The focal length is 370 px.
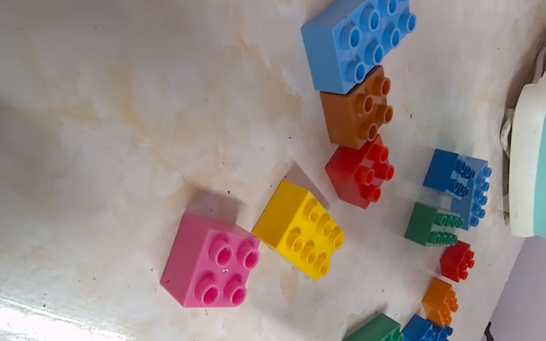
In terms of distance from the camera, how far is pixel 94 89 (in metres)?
0.12

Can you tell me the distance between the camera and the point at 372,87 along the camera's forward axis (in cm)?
19.5

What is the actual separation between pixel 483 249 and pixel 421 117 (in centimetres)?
34.5

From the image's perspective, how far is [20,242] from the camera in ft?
0.36

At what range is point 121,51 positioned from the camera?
4.67 inches

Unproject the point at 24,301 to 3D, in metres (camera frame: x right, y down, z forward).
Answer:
(-0.082, 0.040, 0.114)

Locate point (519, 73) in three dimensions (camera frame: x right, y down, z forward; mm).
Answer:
(274, -101, 437)

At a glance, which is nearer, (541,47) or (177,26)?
(177,26)

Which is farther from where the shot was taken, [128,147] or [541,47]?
[541,47]

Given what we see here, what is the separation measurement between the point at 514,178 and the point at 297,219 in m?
0.42

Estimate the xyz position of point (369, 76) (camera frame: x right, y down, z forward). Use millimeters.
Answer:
(48, -44, 191)

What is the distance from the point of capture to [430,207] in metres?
0.32

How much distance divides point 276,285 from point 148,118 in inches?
4.77

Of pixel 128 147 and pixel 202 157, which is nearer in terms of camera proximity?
pixel 128 147

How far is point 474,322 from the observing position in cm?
63.6

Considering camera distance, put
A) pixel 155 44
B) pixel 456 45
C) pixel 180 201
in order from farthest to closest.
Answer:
pixel 456 45, pixel 180 201, pixel 155 44

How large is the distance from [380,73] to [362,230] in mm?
111

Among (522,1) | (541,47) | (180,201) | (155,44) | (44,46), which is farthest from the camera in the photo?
(541,47)

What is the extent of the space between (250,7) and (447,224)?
25.5 centimetres

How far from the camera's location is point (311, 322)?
0.25 meters

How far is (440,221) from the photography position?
1.025 feet

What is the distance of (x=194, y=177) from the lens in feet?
0.49

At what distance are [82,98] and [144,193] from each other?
0.127 feet
